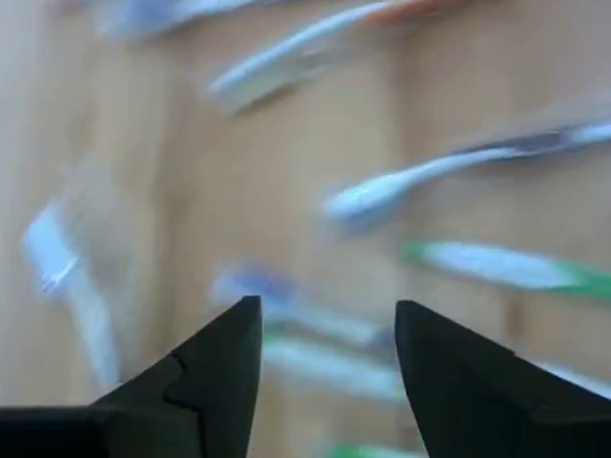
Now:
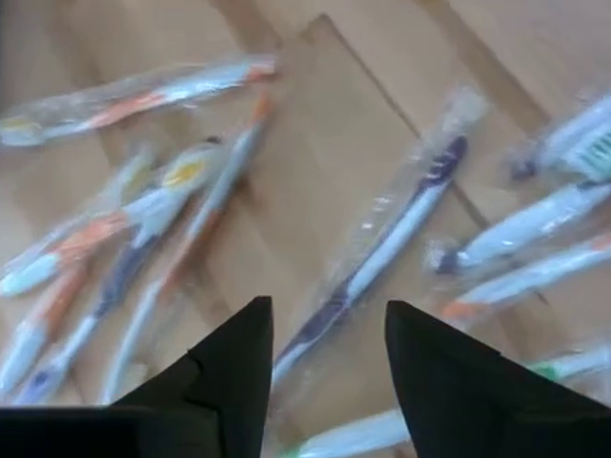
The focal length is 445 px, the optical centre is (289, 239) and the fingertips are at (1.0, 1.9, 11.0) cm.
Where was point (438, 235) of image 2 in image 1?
out of view
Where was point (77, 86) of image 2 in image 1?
out of view
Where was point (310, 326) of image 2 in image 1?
[515, 143]
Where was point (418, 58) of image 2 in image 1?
out of view
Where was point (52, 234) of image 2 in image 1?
out of view
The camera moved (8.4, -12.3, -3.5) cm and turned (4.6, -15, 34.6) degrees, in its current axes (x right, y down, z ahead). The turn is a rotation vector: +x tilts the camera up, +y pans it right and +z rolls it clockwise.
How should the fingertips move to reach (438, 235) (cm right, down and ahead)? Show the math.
Same point in image 1: out of view, so can't triangulate
Estimated depth ~ 18.6 cm
Right of the camera = (x - centre x) * depth / focal length = (438 - 289) * 18.6 / 445 = 6.2 cm
Down from the camera = (y - centre y) * depth / focal length = (235 - 239) * 18.6 / 445 = -0.2 cm
From the fingertips = (right, down, depth) - fingertips = (6.2, -0.2, 18.6) - (1.0, 1.9, 11.0) = (5.2, -2.1, 7.6) cm
Would closing now pinch that exact spot? no
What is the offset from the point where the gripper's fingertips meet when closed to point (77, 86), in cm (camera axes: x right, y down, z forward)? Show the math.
Same point in image 1: out of view, so can't triangulate
Estimated depth ~ 27.1 cm
Right of the camera ~ -13.1 cm
Down from the camera ~ -9.4 cm
From the fingertips = (right, down, depth) - fingertips = (-13.1, -9.4, 27.1) - (1.0, 1.9, 11.0) = (-14.1, -11.3, 16.1) cm
Would closing now pinch that exact spot? no
